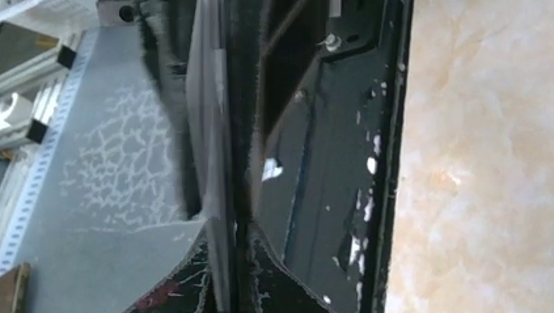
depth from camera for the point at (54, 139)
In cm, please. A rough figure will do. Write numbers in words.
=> seventy-one centimetres
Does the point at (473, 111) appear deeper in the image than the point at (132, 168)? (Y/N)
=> N
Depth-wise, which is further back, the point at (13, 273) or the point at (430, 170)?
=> the point at (13, 273)
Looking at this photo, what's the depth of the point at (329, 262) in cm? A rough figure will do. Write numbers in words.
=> thirty-eight centimetres
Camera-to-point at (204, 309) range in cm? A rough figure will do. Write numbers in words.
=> nine centimetres
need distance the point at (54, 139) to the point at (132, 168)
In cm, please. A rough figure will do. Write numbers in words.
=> twenty centimetres
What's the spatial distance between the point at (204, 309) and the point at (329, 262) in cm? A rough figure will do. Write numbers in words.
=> twenty-nine centimetres
